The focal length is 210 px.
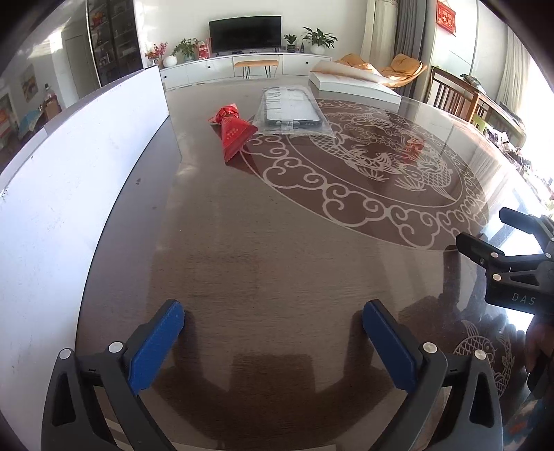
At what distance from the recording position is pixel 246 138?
18.7cm

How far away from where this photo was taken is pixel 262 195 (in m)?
0.164

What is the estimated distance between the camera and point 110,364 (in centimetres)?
5.0

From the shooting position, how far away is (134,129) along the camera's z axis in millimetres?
190

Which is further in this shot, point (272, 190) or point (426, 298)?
point (272, 190)

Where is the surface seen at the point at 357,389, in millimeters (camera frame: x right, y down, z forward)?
(45, 78, 85)

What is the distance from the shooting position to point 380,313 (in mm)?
89

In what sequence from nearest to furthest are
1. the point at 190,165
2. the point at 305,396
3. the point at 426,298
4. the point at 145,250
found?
the point at 305,396 < the point at 426,298 < the point at 145,250 < the point at 190,165

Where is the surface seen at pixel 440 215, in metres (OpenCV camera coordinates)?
(0.160, -0.023, 0.155)

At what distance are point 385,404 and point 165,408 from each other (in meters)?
0.119

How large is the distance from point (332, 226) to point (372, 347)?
0.278ft

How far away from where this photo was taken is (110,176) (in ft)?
0.505

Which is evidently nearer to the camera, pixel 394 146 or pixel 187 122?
pixel 394 146

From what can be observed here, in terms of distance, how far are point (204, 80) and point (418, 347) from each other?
9.948 feet

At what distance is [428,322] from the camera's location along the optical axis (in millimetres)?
102

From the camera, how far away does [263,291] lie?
0.393 ft

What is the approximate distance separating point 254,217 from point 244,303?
0.063 m

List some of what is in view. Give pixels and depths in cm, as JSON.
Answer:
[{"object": "bagged phone case", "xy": [291, 109], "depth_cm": 24.9}, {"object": "red packet", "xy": [235, 134], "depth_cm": 18.9}]
